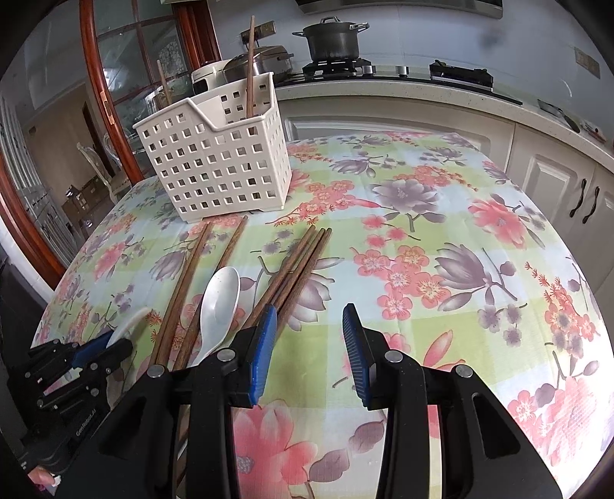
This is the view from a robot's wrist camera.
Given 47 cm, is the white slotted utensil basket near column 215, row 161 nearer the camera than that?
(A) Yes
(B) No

A

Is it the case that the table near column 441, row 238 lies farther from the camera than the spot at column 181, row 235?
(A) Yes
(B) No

B

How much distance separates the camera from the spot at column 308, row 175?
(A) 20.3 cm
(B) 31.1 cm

B

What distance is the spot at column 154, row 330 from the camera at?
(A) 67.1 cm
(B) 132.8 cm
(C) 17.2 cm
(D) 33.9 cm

C

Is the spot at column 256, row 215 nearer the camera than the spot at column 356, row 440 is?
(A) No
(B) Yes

A

